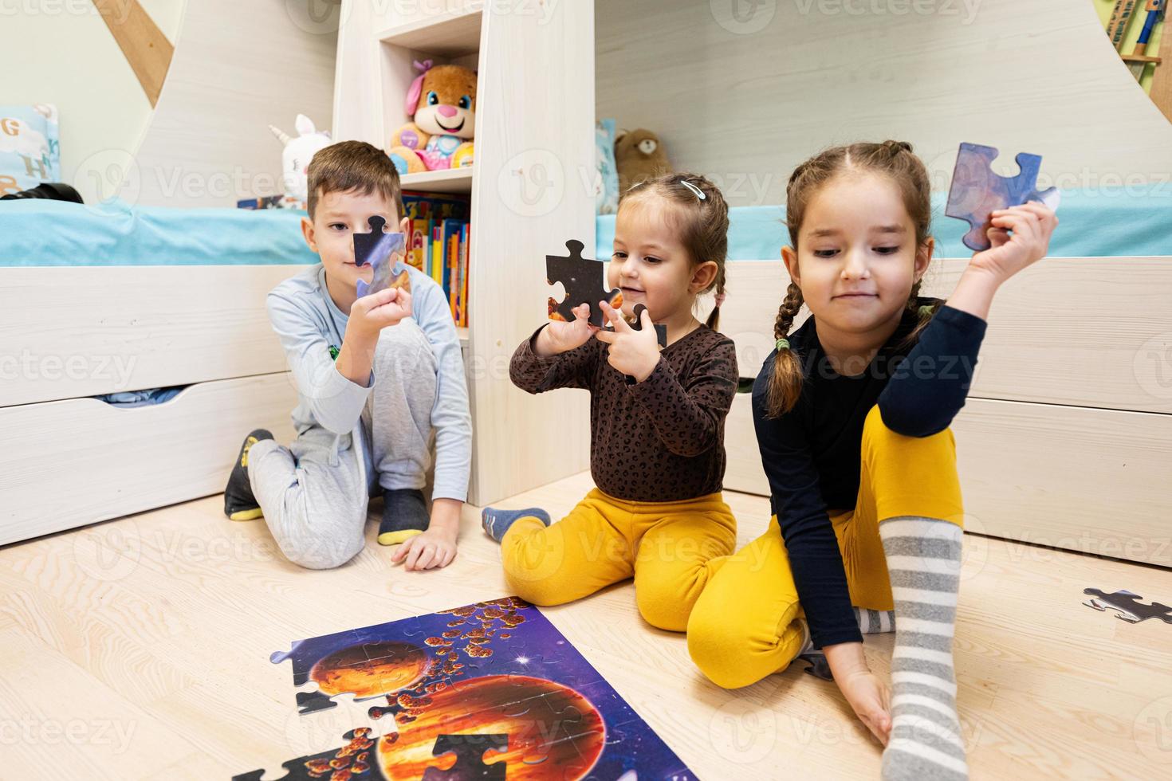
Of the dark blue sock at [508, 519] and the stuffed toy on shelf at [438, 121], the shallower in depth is the dark blue sock.
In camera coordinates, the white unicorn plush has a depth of 2.28 m.
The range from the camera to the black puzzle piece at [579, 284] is 1.48 m.
